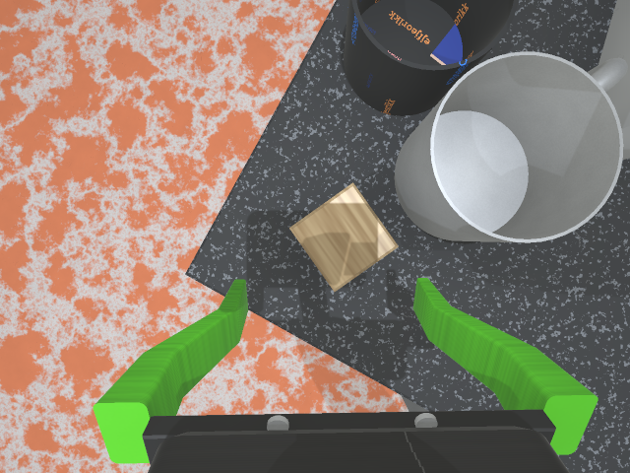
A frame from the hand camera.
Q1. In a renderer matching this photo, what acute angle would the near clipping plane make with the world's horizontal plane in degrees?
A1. 1°

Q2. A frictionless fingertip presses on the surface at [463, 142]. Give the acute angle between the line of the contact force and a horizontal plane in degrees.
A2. 90°

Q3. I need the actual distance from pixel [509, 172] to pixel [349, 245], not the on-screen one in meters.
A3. 0.11 m

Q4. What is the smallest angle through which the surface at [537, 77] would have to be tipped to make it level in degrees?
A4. 90°

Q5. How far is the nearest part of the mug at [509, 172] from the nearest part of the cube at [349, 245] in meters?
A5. 0.02 m

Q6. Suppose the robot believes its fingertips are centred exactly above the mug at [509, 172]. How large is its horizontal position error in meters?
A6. 0.10 m

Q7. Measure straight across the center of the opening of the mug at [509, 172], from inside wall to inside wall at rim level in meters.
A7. 0.08 m

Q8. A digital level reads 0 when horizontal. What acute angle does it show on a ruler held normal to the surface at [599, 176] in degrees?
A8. 0°

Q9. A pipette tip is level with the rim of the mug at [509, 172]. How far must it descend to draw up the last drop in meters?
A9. 0.06 m

